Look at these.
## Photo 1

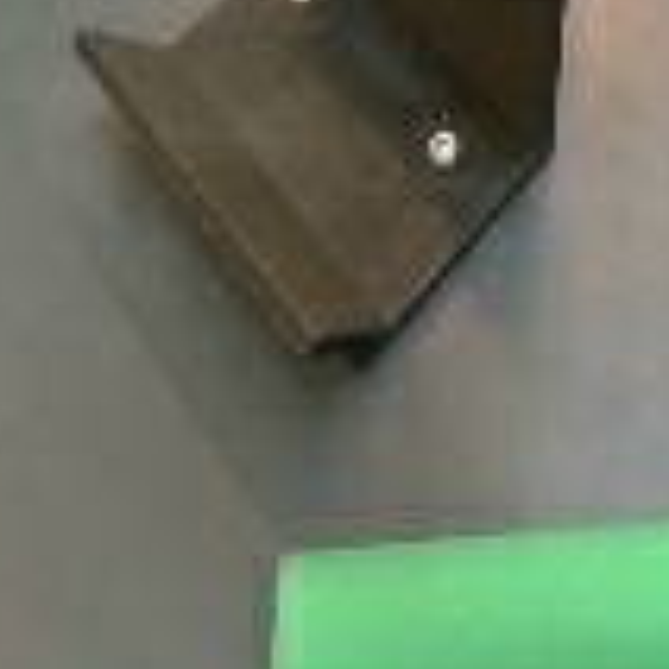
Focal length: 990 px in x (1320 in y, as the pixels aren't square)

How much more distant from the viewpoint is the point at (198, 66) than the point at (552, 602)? 10.2 cm
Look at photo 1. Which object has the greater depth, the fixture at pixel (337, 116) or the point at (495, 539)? the fixture at pixel (337, 116)
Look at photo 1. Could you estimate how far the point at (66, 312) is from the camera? 33.8 cm
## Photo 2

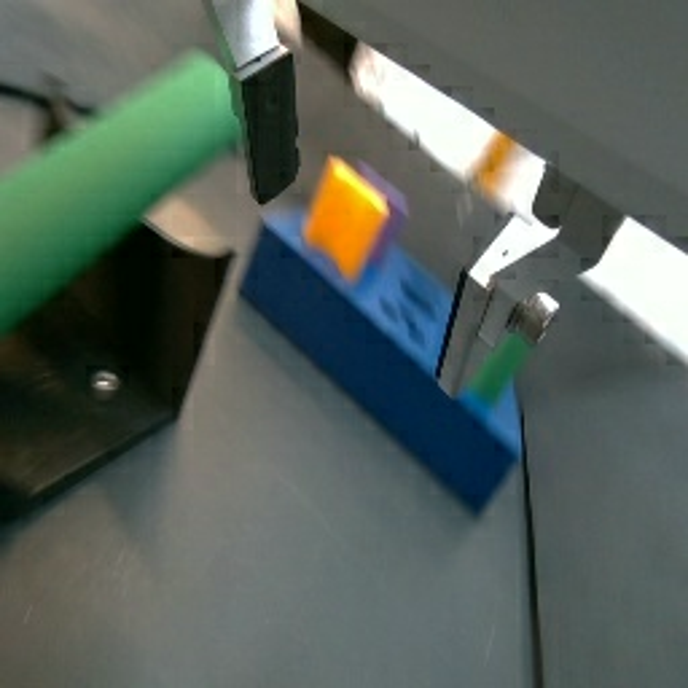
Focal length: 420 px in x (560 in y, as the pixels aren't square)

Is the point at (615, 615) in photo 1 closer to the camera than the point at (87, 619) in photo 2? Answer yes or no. no
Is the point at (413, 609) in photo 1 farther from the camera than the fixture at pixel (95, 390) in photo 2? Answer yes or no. yes
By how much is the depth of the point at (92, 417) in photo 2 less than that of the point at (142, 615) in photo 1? 12.5 cm
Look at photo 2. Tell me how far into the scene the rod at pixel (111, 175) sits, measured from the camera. 17.0 cm
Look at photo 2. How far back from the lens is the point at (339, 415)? 29.8 cm
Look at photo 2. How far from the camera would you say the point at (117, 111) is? 18.2 cm
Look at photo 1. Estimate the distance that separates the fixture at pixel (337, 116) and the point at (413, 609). 13.7 cm
